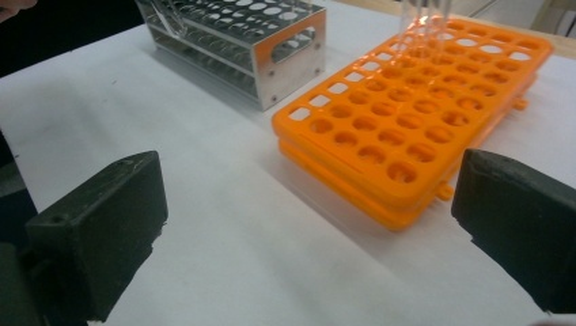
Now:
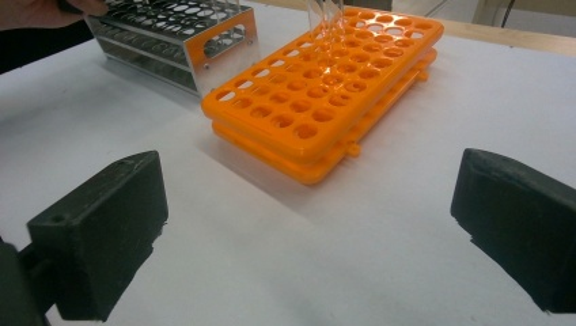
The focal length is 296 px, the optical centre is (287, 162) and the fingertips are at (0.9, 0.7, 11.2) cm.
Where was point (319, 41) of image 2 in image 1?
[401, 53]
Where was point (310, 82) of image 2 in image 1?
[398, 106]
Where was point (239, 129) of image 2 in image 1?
[318, 158]
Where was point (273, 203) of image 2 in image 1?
[351, 245]
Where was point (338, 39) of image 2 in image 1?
[425, 53]
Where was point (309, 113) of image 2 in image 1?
[403, 148]
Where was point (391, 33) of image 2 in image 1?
[489, 50]
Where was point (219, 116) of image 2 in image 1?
[293, 137]
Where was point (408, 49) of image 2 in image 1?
[514, 74]
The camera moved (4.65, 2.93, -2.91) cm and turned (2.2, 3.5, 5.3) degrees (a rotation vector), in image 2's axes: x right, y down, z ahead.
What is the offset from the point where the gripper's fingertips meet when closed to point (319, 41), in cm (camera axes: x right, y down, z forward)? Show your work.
Match in image 1: (401, 53)
Lens distortion: small
With the camera's turn undone = (401, 53) rotated by (-2.2, -3.5, -5.3) degrees = (370, 59)
Parallax in x = 370 - 319 = 51 px
Pixels from centre = 370 - 287 = 83 px
Depth = (focal length · move right - pixels from centre · move ahead) / parallax = (296 · 4.65 - 83 · (-2.91)) / 51 = (1376.4 - (-241.53)) / 51 = 1617.93 / 51 = 31.7 cm
Right of the camera = (x - centre x) · depth / focal length = (319 - 287) · 31.7 / 296 = 3.4 cm
Down from the camera = (y - centre y) · depth / focal length = (41 - 162) · 31.7 / 296 = -13.0 cm
From the fingertips = (right, down, depth) - fingertips = (3.4, -13.0, 31.7) - (0.9, 0.7, 11.2) = (2.5, -13.7, 20.5) cm
Between the fingers? no
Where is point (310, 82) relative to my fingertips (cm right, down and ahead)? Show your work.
Match in image 1: (398, 106)
Lens distortion: small
With the camera's turn undone = (398, 106) rotated by (-2.2, -3.5, -5.3) degrees = (372, 110)
Parallax in x = 372 - 310 = 62 px
Pixels from centre = 372 - 287 = 85 px
Depth = (focal length · move right - pixels from centre · move ahead) / parallax = (296 · 4.65 - 85 · (-2.91)) / 62 = (1376.4 - (-247.35)) / 62 = 1623.75 / 62 = 26.2 cm
Right of the camera = (x - centre x) · depth / focal length = (310 - 287) · 26.2 / 296 = 2.0 cm
Down from the camera = (y - centre y) · depth / focal length = (82 - 162) · 26.2 / 296 = -7.1 cm
From the fingertips = (right, down, depth) - fingertips = (2.0, -7.1, 26.2) - (0.9, 0.7, 11.2) = (1.1, -7.8, 15.0) cm
Between the fingers? no
